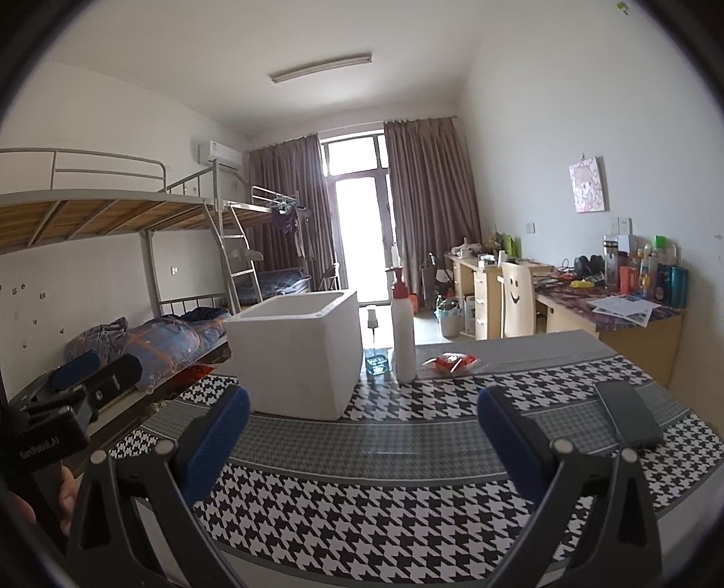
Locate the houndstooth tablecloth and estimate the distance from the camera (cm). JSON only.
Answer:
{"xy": [407, 511], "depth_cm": 21.2}

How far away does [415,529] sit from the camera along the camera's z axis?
7.42 inches

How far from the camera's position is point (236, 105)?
265.2 centimetres

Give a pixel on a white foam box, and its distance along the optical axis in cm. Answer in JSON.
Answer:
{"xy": [297, 358], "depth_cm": 36.3}

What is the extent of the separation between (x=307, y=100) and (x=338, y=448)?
13.264 ft

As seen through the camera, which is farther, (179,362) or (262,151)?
(262,151)

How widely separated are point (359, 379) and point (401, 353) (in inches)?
4.02

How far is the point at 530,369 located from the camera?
43.3cm

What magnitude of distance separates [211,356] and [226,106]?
10.305 feet

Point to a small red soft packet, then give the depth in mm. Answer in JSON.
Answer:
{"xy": [451, 362], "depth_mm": 471}

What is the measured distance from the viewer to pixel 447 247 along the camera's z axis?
3692 mm

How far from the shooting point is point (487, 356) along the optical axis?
516 millimetres

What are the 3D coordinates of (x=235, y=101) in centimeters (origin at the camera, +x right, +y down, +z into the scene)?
(-163.5, -266.6, 255.2)

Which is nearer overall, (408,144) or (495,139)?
(495,139)

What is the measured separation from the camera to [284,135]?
358.3 cm

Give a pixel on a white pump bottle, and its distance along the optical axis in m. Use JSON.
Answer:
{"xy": [403, 335], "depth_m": 0.451}

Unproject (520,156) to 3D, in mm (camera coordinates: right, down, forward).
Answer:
(1337, -1285, 1814)

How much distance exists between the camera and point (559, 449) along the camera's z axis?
62 millimetres

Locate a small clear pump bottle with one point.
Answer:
(374, 348)

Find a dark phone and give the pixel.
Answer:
[626, 414]

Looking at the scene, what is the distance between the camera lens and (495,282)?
1.738 meters

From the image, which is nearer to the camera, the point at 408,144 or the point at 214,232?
the point at 214,232

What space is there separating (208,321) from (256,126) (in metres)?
3.354
